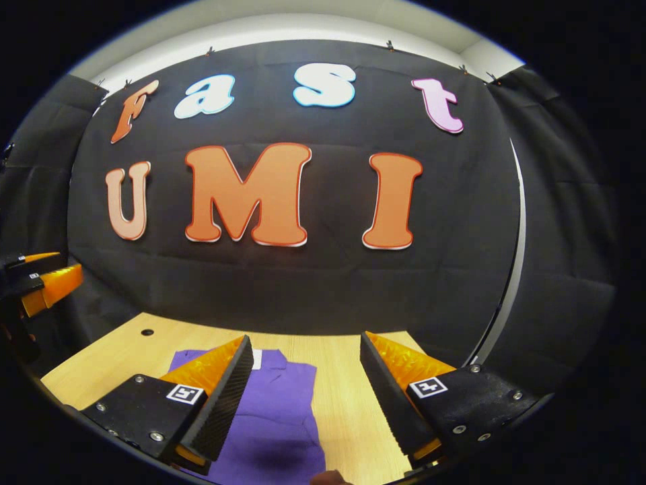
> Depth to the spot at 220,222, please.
It's about 54.1 cm away.
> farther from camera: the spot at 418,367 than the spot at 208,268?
no
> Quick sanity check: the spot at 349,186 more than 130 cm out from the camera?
no
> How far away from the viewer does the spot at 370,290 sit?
About 65.8 cm.
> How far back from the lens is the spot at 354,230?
Looks like 58.3 cm.
